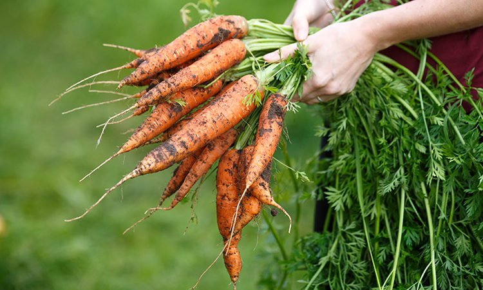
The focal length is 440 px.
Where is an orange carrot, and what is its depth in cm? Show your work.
Pixel: (198, 131)
Endpoints: (68, 220), (257, 86)
Size in pixels = √((257 − 68)² + (220 − 86)²) = 232 px
Physical size ≈ 16.5 cm
Distance = focal length × physical size ÷ size in pixels = 440 × 16.5 ÷ 232 = 31.3 cm
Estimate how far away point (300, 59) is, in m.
0.31
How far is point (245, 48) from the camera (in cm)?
34.1
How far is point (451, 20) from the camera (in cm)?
30.0
